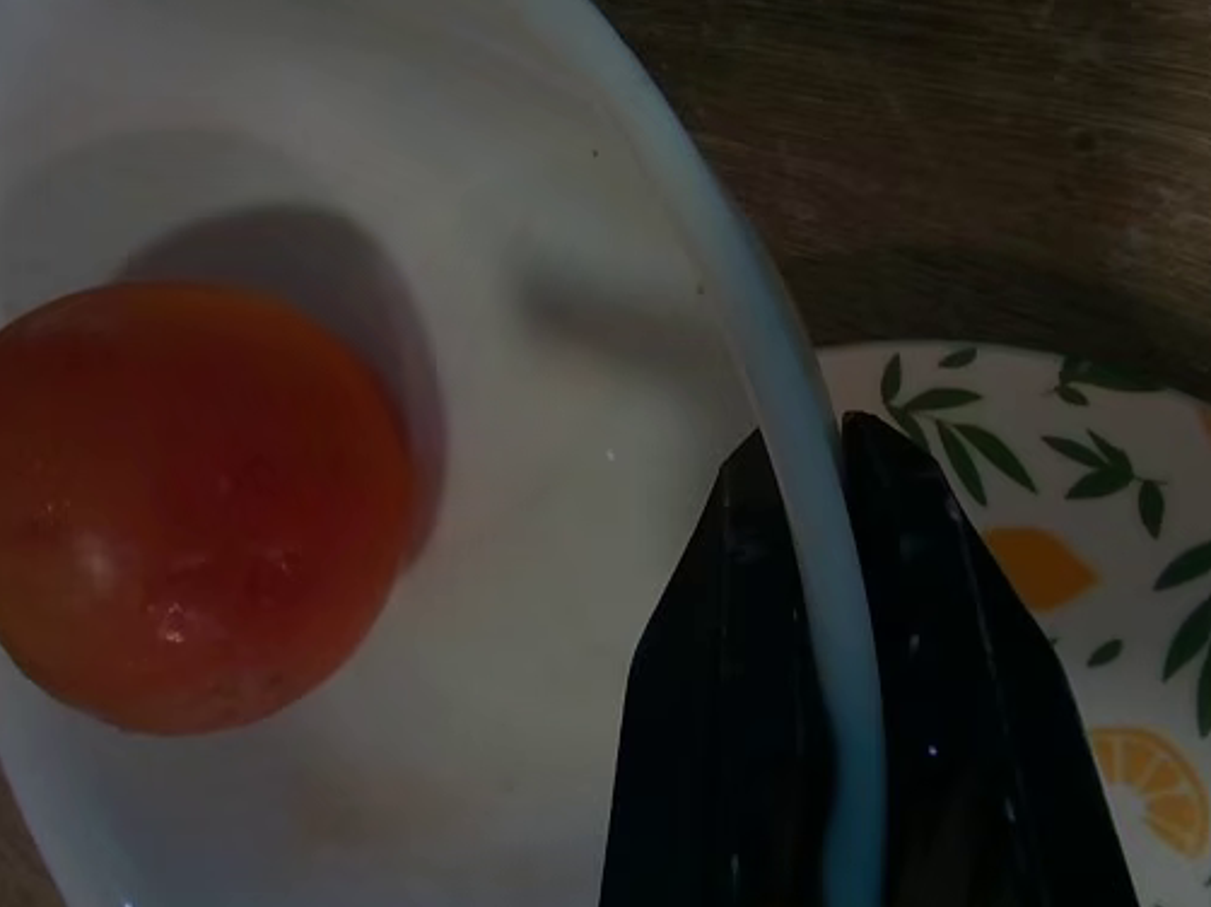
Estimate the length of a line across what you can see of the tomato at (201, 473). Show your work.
Physical span ≈ 6.0 cm
Opposite edges: (201, 285), (201, 732)
Span in pixels = 732 − 285 = 447 px
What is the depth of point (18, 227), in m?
0.148
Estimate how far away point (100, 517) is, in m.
0.112
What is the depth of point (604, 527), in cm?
13.6
